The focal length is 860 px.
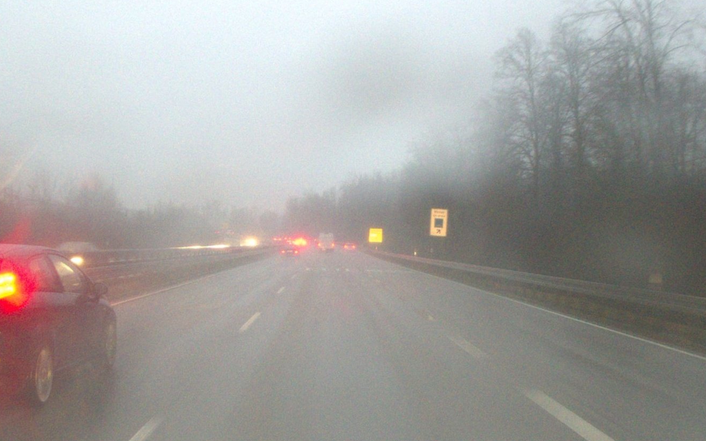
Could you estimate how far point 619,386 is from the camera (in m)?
9.94

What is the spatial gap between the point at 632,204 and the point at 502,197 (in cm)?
3203

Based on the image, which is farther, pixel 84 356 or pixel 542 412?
pixel 84 356

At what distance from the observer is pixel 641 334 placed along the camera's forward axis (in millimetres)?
16085

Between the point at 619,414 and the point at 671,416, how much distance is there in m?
0.46

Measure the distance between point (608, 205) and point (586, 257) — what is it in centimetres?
210

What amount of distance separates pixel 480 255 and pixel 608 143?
30135 millimetres

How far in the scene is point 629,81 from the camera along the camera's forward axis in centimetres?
3173

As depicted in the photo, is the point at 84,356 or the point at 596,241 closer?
the point at 84,356

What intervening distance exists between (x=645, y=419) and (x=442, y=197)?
54.3m

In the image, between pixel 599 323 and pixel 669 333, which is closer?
pixel 669 333

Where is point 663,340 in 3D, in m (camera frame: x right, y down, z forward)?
(5.36, 1.98, 14.84)

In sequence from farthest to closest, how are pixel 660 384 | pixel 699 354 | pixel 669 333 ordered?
pixel 669 333 > pixel 699 354 > pixel 660 384

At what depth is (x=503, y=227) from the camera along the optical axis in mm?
61347

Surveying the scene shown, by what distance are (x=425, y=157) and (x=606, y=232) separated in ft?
104

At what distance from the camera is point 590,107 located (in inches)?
1269

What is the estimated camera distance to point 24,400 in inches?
285

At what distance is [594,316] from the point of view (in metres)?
19.8

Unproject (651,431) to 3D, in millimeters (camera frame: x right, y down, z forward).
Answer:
(2584, 1743, 7432)

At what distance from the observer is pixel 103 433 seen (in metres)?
6.68

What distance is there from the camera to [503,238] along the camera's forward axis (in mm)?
61167

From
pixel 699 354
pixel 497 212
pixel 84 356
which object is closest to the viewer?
pixel 84 356

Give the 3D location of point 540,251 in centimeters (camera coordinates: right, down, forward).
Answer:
(857, 136, 3946)
